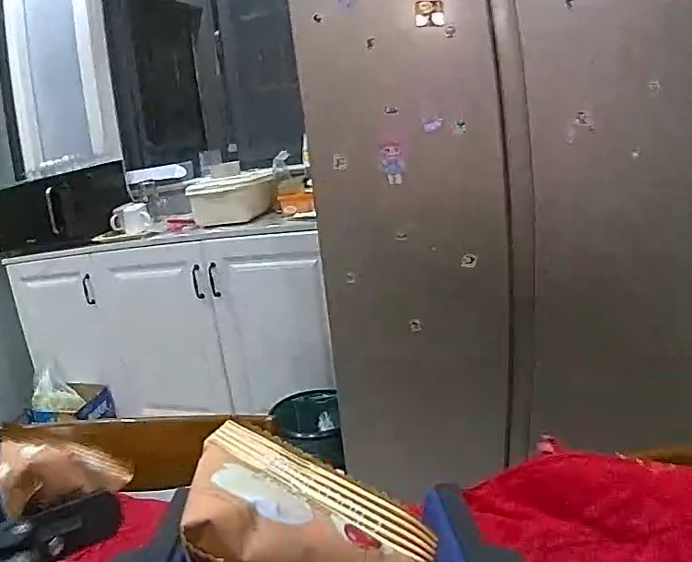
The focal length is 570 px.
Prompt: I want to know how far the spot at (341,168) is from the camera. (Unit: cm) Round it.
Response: About 111 centimeters.

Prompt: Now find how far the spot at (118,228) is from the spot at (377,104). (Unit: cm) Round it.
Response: About 119 centimeters.

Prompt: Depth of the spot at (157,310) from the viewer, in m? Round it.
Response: About 1.78 meters.

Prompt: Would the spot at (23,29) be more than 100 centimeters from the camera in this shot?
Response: Yes.

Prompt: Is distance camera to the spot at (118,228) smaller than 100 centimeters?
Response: No.

